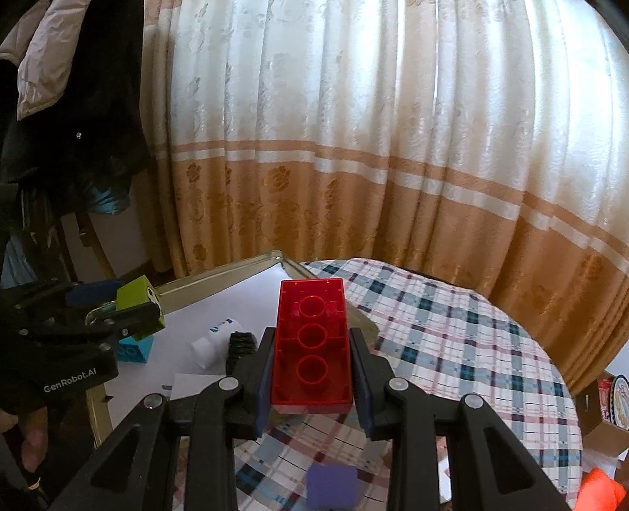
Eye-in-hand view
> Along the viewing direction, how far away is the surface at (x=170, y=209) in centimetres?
100.7
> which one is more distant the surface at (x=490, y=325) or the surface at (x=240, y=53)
surface at (x=240, y=53)
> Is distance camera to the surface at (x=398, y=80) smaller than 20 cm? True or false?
false
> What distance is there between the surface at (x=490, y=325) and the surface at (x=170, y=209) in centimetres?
118.9
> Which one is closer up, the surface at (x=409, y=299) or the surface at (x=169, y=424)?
surface at (x=169, y=424)
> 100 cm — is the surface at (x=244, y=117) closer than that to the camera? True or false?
true
